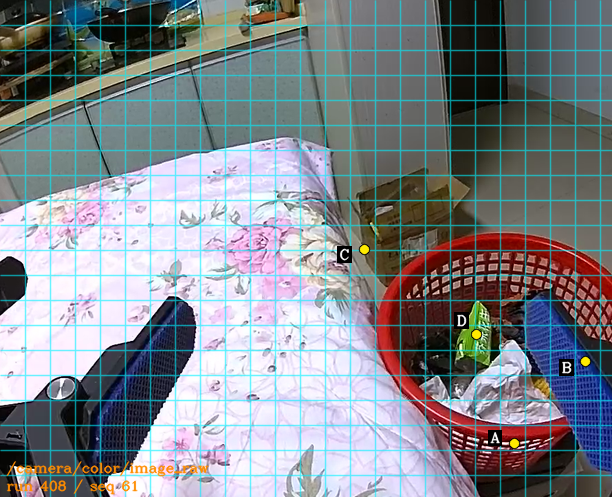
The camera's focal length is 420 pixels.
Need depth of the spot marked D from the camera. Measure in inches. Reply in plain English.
12.5 inches.

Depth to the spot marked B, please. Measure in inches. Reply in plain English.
Roughly 2.9 inches.

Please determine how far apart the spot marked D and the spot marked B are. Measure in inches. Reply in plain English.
I get 10.2 inches.

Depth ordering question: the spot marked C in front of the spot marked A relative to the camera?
no

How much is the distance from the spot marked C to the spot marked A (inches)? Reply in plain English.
roughly 44.1 inches

